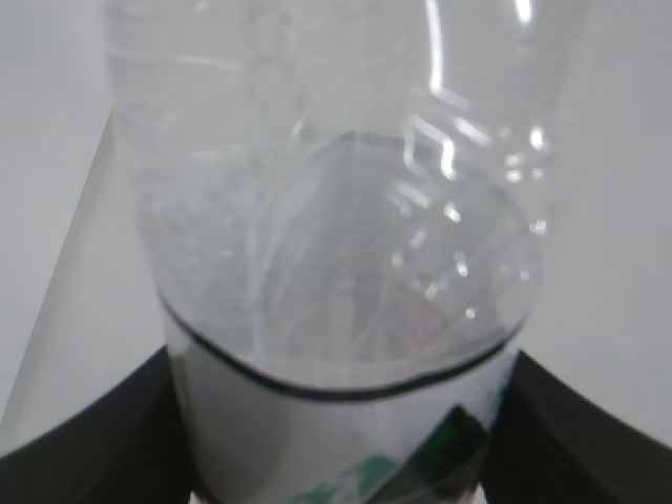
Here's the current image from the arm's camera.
> Please determine how far apart pixel column 595, row 36 and pixel column 137, row 285 are. [cm]
Approx. 36.7 cm.
> Of pixel column 19, row 267 and pixel column 595, row 36, which is a longer way from the camera?
Pixel column 19, row 267.
> I want the one farther from the camera, pixel column 632, row 298 or pixel column 13, row 155.
Pixel column 13, row 155.
> Okay, pixel column 88, row 41 versus pixel column 611, row 92: which one's closer to the camera?
Pixel column 611, row 92.
